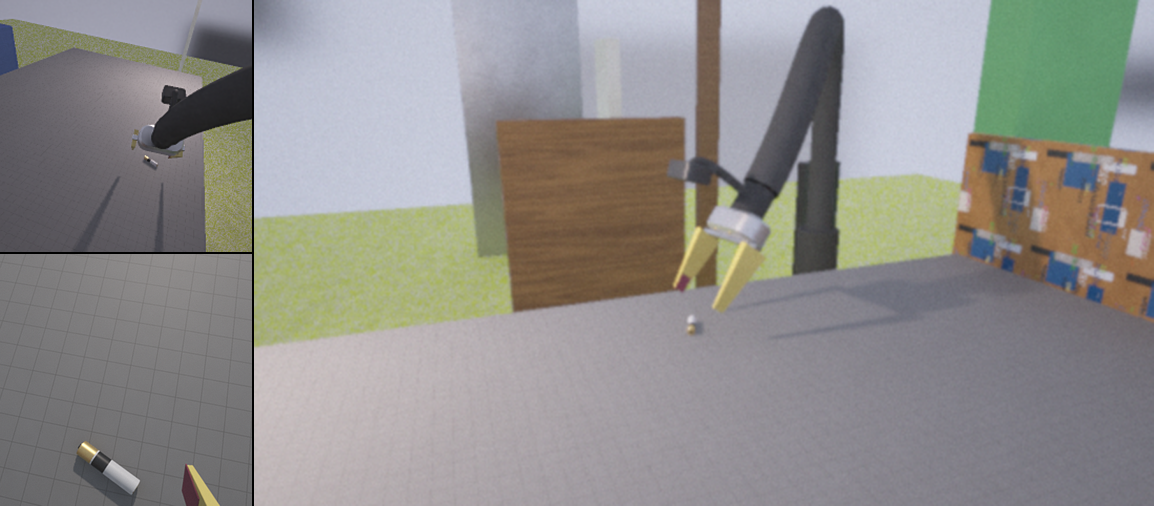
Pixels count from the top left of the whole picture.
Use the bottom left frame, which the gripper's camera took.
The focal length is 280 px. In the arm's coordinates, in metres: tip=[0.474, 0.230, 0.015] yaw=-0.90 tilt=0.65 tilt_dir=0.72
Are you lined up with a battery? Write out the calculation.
Battery: pixel (108, 467)
Going straight down, the gripper lands at: (97, 472)
Error right in the picture ~ 0.008 m
Error up in the picture ~ 0.004 m
Picture right, in the arm's axes = (cos(yaw), sin(yaw)) = (cos(-0.90), sin(-0.90)) = (0.622, -0.783)
Picture up, in the arm's axes = (-sin(yaw), cos(yaw)) = (0.783, 0.622)
Move = error right * picture right + error up * picture up = 0.008 * (0.622, -0.783) + 0.004 * (0.783, 0.622) = (0.008, -0.004) m
Target = tip + move = (0.474, 0.230) + (0.008, -0.004) = (0.482, 0.226) m
Distance to move = sqrt(0.008**2 + (-0.004)**2) = 0.009 m
Lined up (within 0.02 m)? 0.009 < 0.02, so yes
